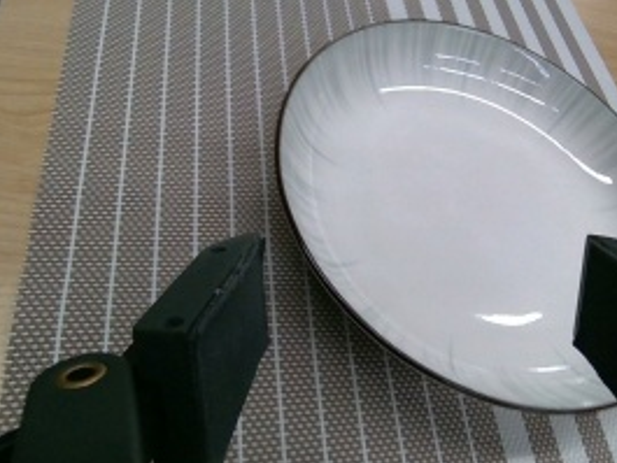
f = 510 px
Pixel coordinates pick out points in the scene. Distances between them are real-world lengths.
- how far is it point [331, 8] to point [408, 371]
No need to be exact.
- 19 centimeters
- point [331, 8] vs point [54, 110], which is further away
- point [331, 8]
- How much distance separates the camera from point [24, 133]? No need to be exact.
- 19 centimeters
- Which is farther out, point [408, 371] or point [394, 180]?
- point [394, 180]
